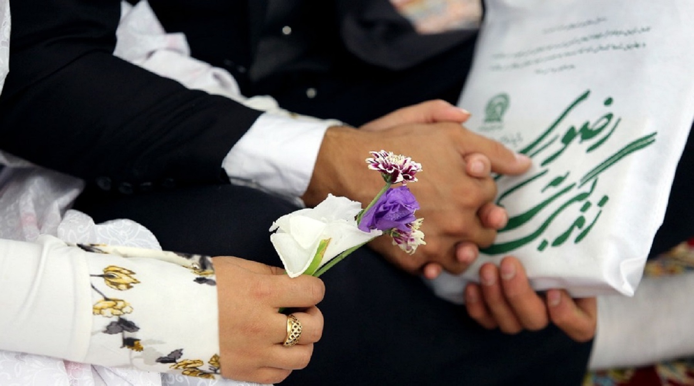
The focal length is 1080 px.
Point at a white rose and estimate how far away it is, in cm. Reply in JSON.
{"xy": [315, 231], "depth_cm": 55.7}
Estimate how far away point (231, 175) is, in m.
0.76
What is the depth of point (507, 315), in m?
0.78
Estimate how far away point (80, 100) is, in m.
0.72
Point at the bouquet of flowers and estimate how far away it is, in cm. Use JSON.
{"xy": [350, 220], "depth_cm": 56.5}
